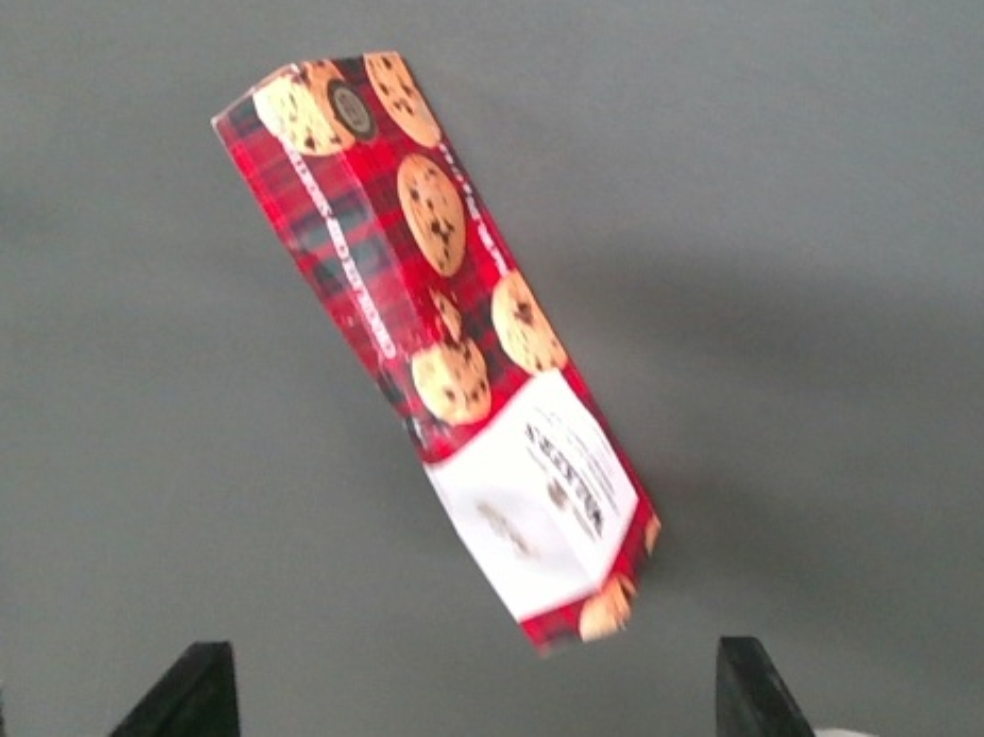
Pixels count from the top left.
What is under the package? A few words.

A plain grey surface

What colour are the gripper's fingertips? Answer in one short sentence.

The gripper's fingertips are black.

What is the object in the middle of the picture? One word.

Box

In this image, is the red cookie box at (440, 336) less than 80 mm from the tips of the fingers?

no

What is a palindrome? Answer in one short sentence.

A palindrome is a word or phrase that reads the same forwards and backwards.

